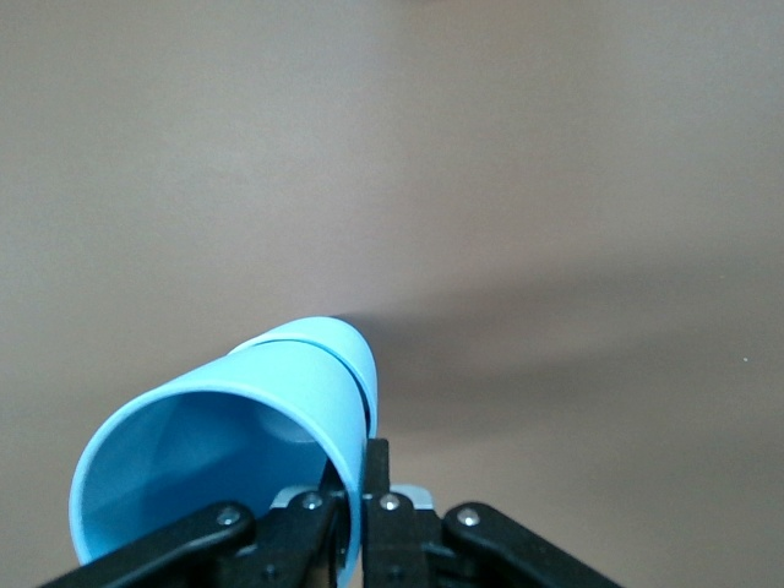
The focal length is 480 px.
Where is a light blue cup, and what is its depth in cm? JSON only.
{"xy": [246, 428], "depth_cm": 22.6}
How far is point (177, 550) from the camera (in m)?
0.099
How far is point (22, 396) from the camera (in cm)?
32.8
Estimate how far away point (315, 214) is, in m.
0.300
